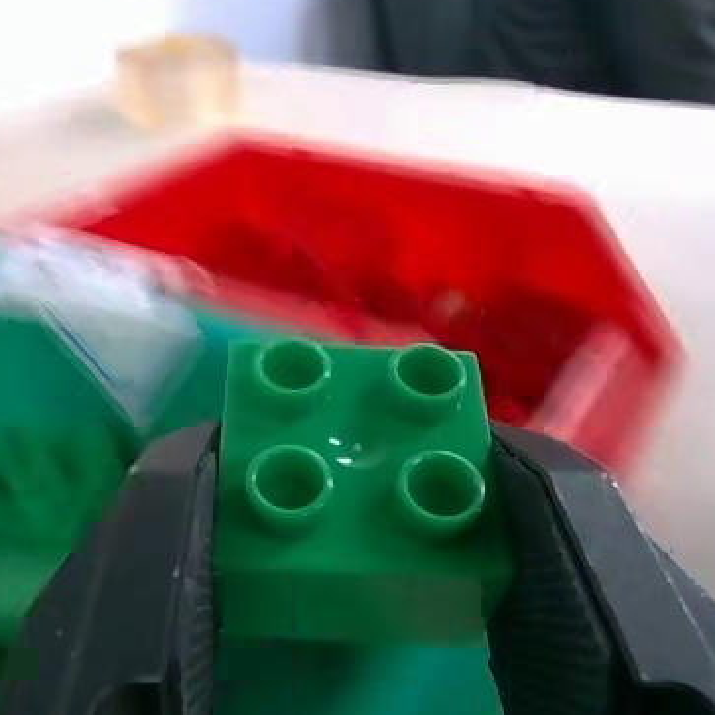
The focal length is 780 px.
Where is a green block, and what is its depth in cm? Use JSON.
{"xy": [359, 515], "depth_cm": 8.5}
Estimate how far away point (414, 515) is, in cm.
8.0
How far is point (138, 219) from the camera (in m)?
0.295
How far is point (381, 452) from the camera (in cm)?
9.0
